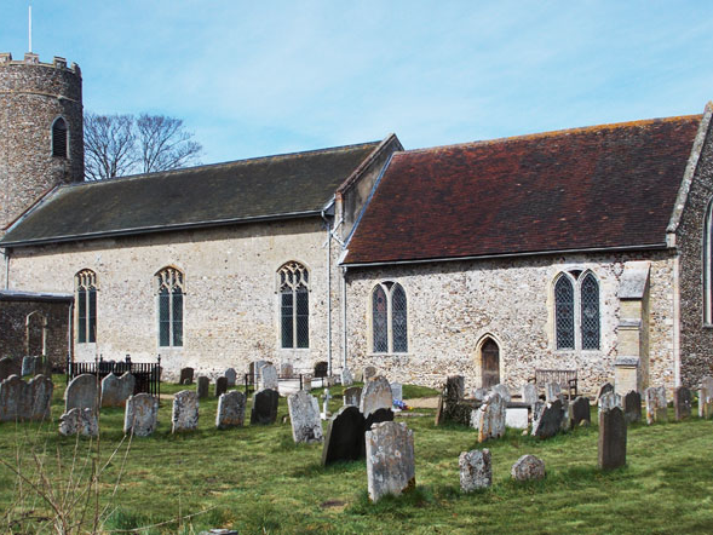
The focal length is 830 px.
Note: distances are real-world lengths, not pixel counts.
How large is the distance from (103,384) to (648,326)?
12844 millimetres

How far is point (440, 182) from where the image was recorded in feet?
86.0

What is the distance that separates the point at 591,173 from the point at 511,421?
11.0 m

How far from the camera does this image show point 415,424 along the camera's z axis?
1505 cm

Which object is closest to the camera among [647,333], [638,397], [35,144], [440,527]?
[440,527]

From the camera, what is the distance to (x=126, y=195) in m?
31.8

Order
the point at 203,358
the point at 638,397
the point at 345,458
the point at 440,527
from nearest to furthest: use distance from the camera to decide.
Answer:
the point at 440,527, the point at 345,458, the point at 638,397, the point at 203,358

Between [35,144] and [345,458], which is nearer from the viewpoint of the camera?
[345,458]

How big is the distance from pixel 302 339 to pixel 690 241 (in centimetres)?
1114

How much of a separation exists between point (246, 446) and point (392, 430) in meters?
4.65

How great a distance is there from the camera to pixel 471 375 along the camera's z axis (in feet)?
73.1

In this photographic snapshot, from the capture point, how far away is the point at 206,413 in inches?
677

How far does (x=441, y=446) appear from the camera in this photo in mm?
12545

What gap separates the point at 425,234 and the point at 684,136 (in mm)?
7527

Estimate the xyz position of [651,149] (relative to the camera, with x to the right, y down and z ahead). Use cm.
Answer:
(813, -325, 2325)

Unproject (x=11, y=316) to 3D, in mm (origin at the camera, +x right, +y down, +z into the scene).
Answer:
(-11757, 1672, 27878)

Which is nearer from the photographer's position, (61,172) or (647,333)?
(647,333)

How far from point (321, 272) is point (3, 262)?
14.8 meters

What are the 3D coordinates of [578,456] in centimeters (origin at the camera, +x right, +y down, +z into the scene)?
(298, 256, 1134)

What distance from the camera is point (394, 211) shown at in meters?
25.5

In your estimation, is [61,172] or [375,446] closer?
[375,446]

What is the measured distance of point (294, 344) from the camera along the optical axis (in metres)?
25.1

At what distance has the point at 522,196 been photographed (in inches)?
932
